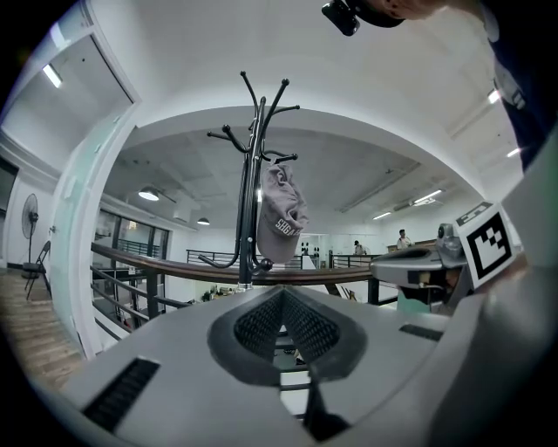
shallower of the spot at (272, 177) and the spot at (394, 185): The spot at (272, 177).
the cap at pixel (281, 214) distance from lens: 0.28 metres.
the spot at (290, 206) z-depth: 0.29 metres.
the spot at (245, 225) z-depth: 0.32 metres.
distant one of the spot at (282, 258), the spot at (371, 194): The spot at (371, 194).
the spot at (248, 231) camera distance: 0.32 metres.
